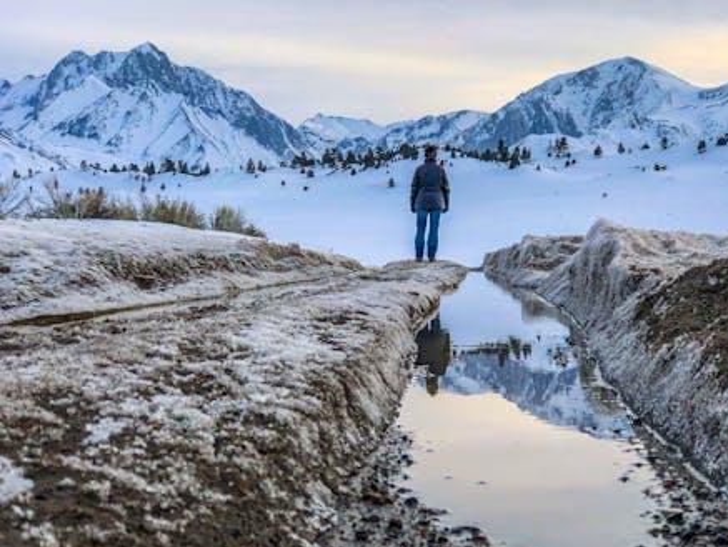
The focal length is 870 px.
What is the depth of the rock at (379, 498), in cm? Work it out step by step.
Edges: (362, 495), (393, 501)
Real size ≈ 22.8 cm
Apparent size = √((393 - 362)² + (501 - 495)²) = 32 px
Distance = focal length × real size / apparent size = 870 × 22.8 / 32 = 619.9 cm
